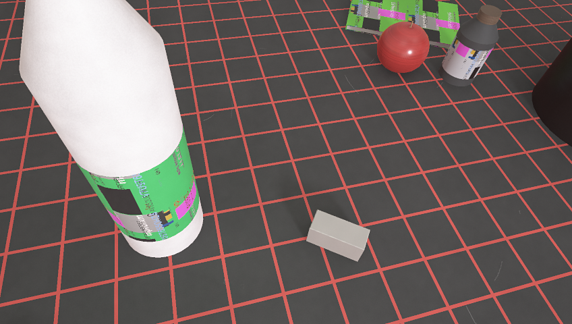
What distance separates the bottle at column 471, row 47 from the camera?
approximately 55.0 centimetres
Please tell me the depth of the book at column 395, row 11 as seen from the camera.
approximately 70.9 centimetres
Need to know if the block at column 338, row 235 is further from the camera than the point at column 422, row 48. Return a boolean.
false
